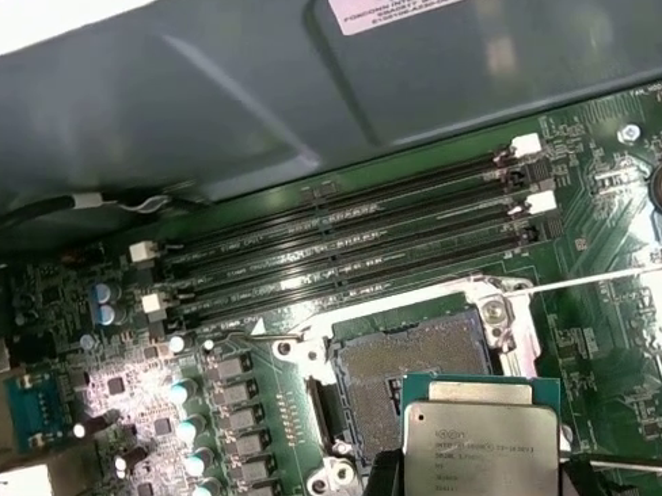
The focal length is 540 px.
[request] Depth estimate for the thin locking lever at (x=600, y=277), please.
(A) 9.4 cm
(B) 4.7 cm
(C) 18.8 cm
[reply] (C) 18.8 cm
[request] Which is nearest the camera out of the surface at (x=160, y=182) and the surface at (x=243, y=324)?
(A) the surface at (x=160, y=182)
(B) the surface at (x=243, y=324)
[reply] (A) the surface at (x=160, y=182)
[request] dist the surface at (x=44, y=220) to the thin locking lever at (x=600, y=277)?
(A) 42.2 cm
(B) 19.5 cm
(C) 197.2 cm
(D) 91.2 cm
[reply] (B) 19.5 cm
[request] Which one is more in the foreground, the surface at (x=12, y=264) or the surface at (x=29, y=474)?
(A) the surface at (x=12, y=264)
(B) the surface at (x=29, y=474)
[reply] (B) the surface at (x=29, y=474)
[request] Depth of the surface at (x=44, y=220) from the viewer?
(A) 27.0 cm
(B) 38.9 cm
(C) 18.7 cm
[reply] (C) 18.7 cm
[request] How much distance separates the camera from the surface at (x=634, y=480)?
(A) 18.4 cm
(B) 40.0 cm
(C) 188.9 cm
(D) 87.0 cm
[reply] (A) 18.4 cm
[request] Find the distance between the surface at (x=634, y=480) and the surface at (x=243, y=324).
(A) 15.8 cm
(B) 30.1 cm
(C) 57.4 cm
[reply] (A) 15.8 cm
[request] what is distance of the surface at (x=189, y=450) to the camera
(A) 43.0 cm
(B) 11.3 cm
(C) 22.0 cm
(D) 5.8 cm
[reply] (C) 22.0 cm
